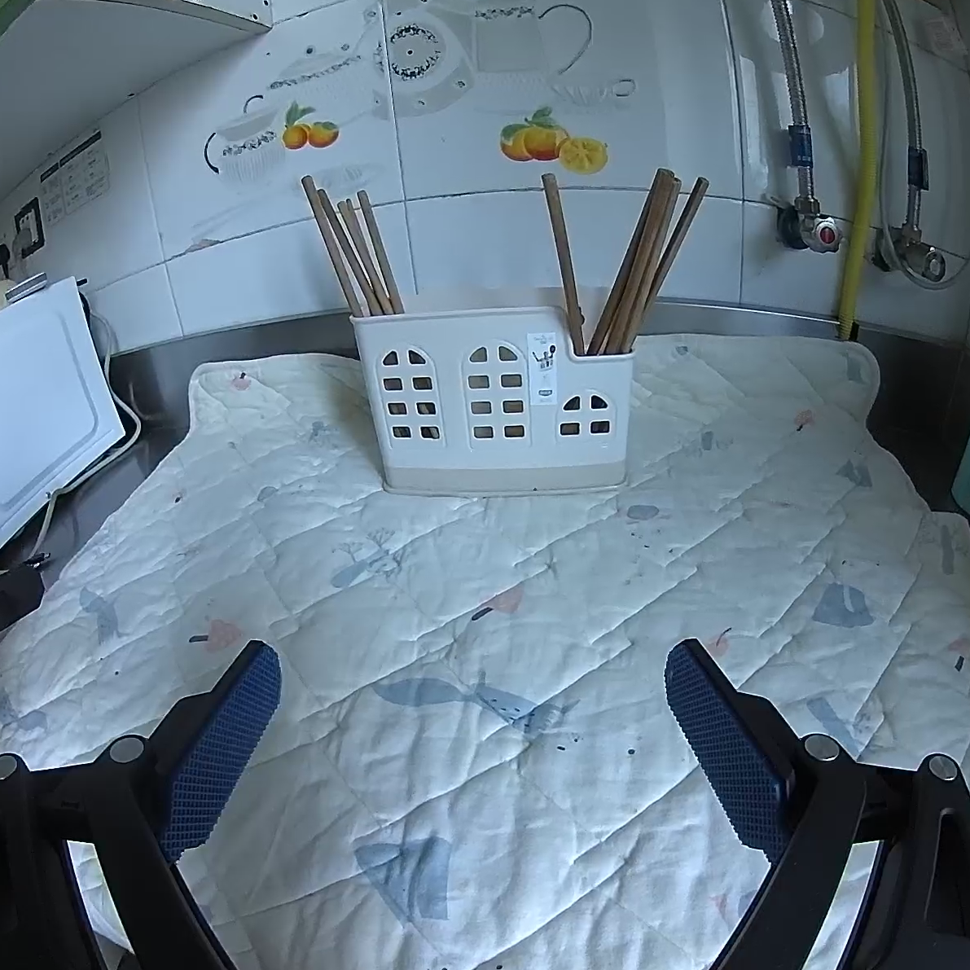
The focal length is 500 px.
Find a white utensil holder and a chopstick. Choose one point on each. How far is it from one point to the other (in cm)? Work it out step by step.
White utensil holder: at (481, 396), depth ≈ 34.2 cm
Chopstick: at (314, 201), depth ≈ 27.2 cm
Offset in the image plane ≈ 16.4 cm
Depth offset = 34.2 − 27.2 = 7.0 cm
Total distance = √(offset in the image plane² + depth offset²) = √(16.4² + 7.0²) = 17.8 cm
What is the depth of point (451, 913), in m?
0.15
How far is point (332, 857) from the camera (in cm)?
17.3
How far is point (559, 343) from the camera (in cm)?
31.3
